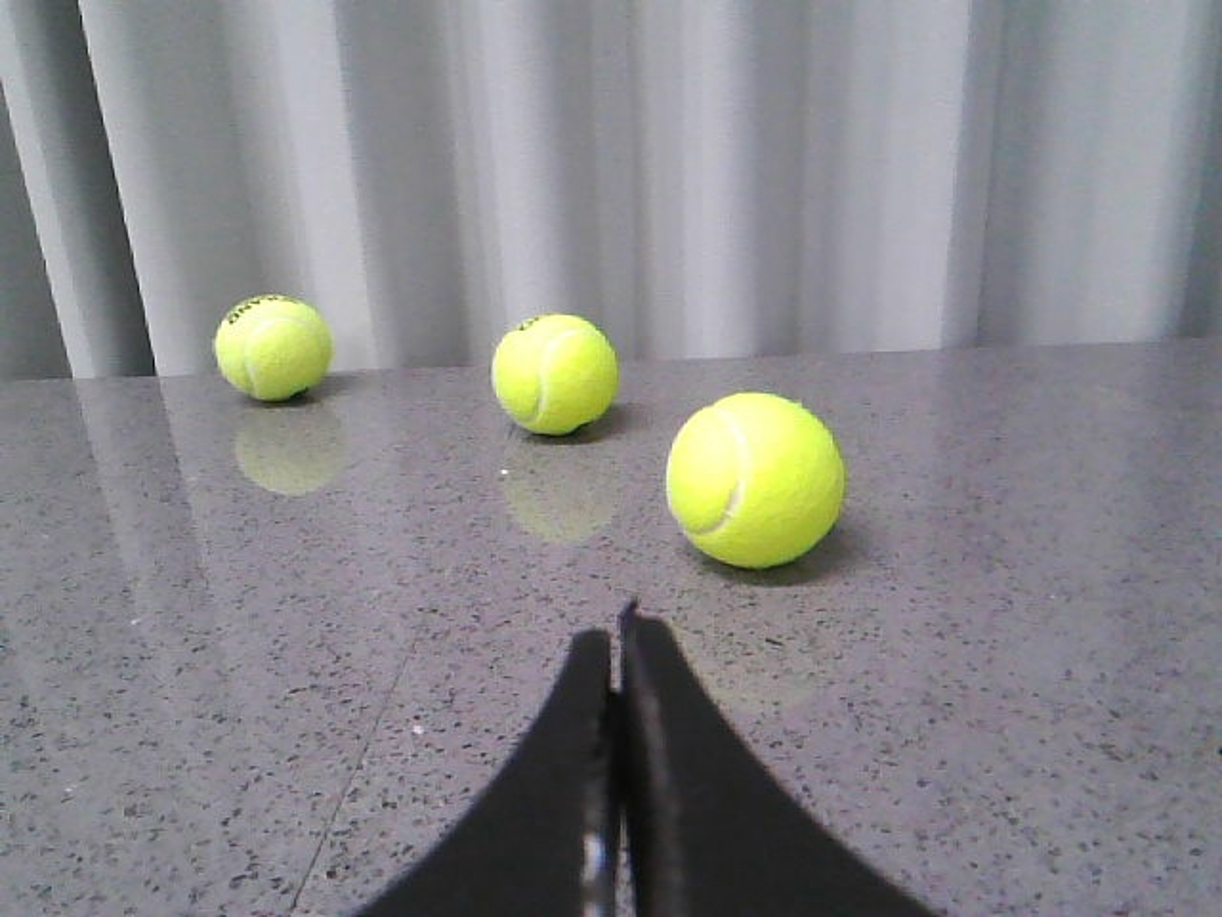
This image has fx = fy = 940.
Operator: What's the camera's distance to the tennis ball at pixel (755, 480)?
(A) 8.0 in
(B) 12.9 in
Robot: (B) 12.9 in
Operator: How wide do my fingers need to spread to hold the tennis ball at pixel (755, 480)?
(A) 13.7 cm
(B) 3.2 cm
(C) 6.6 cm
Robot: (C) 6.6 cm
